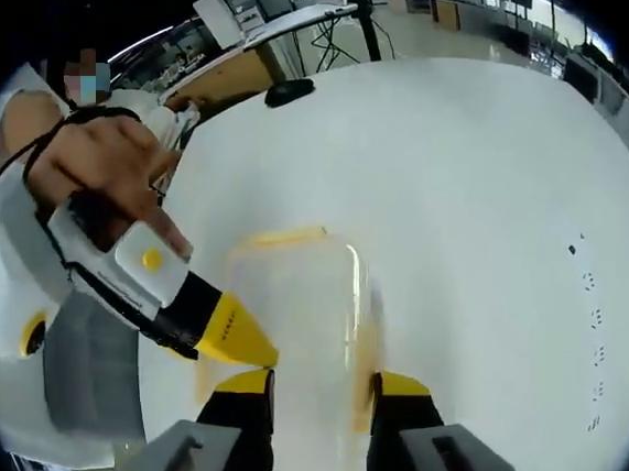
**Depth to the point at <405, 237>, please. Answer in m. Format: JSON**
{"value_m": 0.203}

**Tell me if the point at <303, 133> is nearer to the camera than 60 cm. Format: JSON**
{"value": true}

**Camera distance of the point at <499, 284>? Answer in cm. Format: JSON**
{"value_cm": 15.3}

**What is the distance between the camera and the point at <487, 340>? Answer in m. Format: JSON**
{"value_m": 0.136}

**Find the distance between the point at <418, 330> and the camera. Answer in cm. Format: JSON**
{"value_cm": 16.2}

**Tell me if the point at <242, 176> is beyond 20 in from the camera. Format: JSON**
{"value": false}

